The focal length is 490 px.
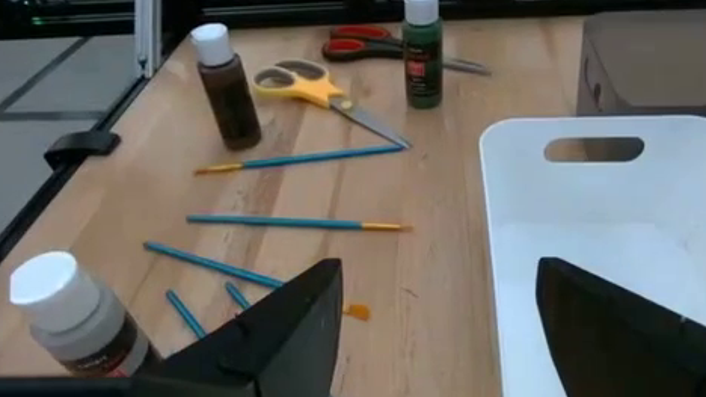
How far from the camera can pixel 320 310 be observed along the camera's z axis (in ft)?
0.280

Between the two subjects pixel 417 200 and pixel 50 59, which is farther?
pixel 50 59

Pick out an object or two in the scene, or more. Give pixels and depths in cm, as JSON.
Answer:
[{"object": "green bottle", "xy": [423, 27], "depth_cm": 38.2}, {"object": "brown bottle", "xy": [225, 82], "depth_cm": 37.7}]

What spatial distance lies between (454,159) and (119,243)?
25.3 centimetres

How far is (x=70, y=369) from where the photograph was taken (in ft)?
0.750

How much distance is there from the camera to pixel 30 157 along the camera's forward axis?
1.873 meters

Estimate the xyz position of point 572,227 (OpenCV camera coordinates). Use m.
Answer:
(0.146, 0.019, 0.311)

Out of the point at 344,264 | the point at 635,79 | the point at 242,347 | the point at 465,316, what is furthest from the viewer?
the point at 635,79

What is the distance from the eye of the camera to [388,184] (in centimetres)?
36.6

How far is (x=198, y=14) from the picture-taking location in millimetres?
598

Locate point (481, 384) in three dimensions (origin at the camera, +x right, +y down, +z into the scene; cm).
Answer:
(6.7, 9.6, 24.8)

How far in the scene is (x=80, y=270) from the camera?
0.695 ft

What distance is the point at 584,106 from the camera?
1.229 feet

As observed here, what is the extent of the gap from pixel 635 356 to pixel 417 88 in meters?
0.372

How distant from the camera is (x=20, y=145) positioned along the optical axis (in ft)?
6.369

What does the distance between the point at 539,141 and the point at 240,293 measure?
0.203 m

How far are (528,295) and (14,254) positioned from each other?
35.2 centimetres

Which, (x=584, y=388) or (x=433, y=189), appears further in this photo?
(x=433, y=189)
